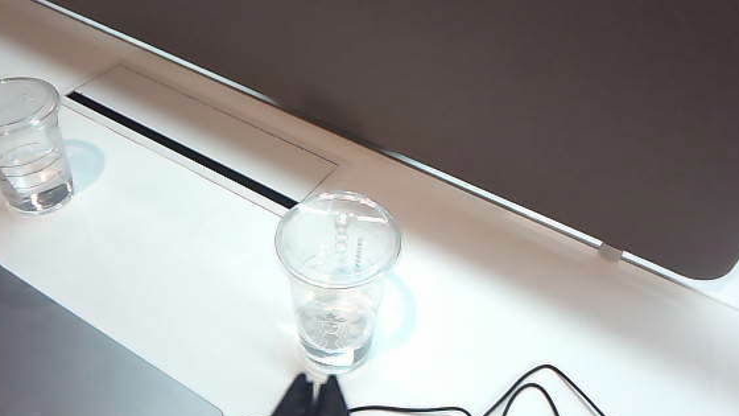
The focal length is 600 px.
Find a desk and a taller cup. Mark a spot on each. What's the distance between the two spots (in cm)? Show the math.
Desk: pixel (185, 250), depth: about 62.6 cm
Taller cup: pixel (338, 280), depth: about 42.8 cm
Difference in the image plane: about 17.2 cm
Depth difference = 62.6 - 42.8 = 19.8 cm
Distance = sqrt(difference in the image plane^2 + depth difference^2) = sqrt(17.2^2 + 19.8^2) = 26.2 cm
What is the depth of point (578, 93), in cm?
54.5
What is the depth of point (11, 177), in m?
0.601
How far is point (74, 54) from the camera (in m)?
0.892
